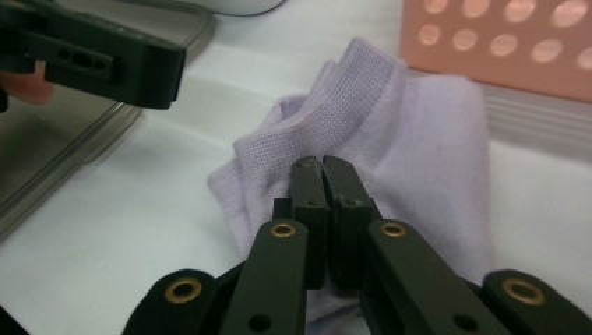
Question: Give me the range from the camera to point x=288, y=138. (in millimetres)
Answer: Approx. 98 millimetres.

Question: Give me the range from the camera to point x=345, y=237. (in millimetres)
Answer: Approx. 70 millimetres.

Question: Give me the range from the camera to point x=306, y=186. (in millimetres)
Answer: Approx. 80 millimetres.

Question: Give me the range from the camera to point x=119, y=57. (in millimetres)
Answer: Approx. 104 millimetres.

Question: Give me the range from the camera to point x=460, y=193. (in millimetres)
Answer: Approx. 82 millimetres.

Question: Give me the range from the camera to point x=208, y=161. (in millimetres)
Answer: Approx. 145 millimetres.

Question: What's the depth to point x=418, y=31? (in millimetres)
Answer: Approx. 138 millimetres.

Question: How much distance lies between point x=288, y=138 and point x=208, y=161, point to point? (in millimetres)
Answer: Approx. 62 millimetres.

